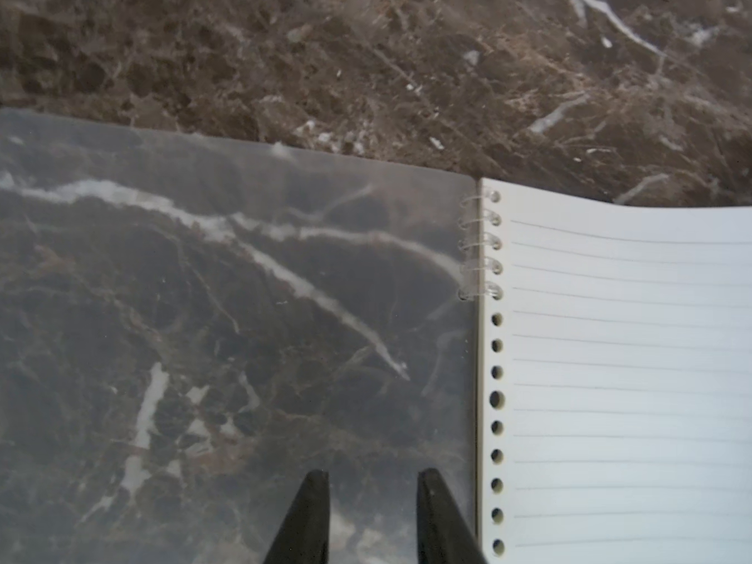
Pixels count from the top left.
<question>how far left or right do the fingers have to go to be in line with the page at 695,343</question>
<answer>Around 152 millimetres to the right.</answer>
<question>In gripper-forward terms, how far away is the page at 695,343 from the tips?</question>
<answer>Close to 80 millimetres.</answer>
